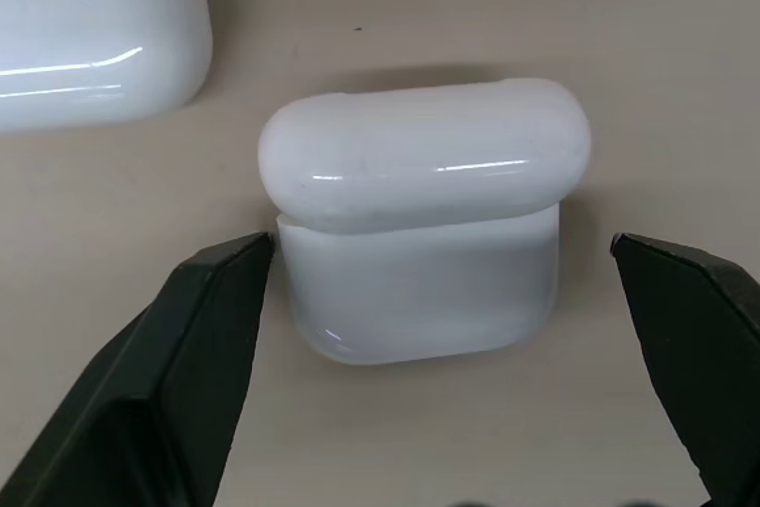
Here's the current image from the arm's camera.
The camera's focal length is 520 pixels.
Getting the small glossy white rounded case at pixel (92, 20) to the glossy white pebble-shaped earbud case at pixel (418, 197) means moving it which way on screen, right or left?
Right
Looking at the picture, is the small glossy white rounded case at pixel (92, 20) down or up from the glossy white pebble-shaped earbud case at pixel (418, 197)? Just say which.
Up
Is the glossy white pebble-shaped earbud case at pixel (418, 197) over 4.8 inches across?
No
